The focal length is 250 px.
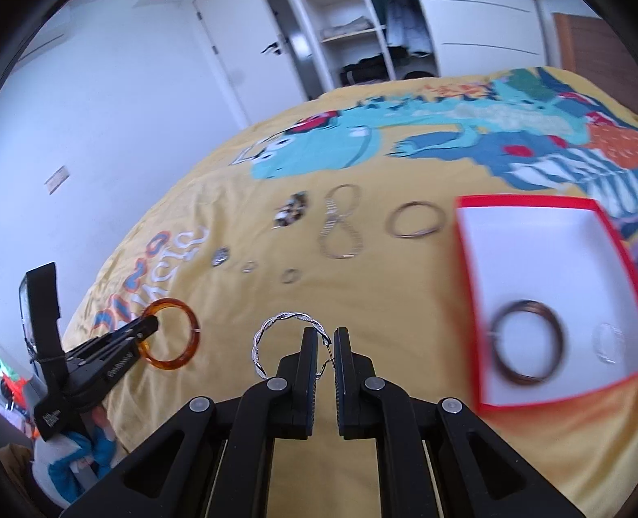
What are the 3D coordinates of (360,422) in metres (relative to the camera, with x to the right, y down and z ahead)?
(0.012, 0.050, 0.064)

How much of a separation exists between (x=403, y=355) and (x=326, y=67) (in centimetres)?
157.1

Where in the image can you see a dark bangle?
[526,347]

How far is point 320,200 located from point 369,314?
0.212m

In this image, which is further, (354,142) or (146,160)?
(146,160)

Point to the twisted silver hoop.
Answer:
[275,331]

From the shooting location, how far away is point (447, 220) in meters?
0.264

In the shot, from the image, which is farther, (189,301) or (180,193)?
(180,193)

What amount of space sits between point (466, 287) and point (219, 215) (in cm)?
44.1

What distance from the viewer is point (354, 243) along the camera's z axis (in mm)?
292

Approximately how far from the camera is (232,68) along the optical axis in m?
1.665

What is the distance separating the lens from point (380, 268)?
254 mm

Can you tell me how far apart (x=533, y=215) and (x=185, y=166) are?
209.9 centimetres

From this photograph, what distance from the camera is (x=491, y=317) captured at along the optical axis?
0.173 metres

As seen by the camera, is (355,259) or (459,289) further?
(355,259)

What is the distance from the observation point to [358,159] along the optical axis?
43.3cm

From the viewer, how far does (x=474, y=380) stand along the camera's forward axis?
14.3 centimetres

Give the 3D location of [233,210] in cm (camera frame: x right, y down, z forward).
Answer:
(-16.4, -9.4, 45.7)

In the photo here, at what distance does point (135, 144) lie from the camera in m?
1.263

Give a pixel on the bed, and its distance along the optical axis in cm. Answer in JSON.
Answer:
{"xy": [401, 302], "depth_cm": 21.5}
